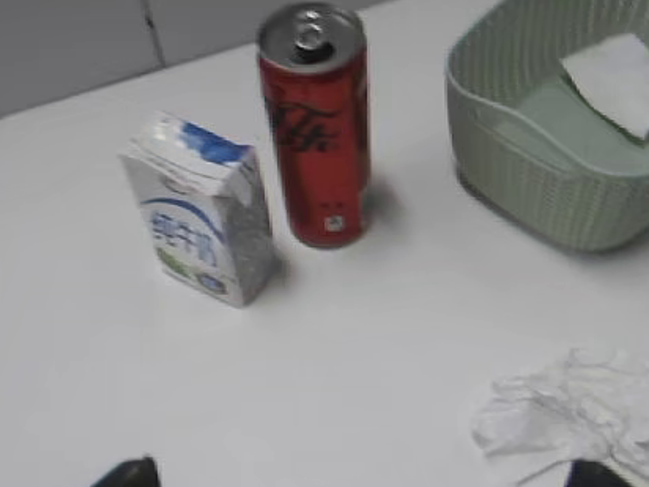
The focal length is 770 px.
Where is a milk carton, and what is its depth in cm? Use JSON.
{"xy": [196, 182], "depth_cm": 36.7}
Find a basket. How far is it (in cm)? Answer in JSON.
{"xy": [536, 150], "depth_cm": 40.1}
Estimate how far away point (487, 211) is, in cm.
48.7
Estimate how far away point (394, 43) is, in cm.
58.6
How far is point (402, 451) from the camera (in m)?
0.396
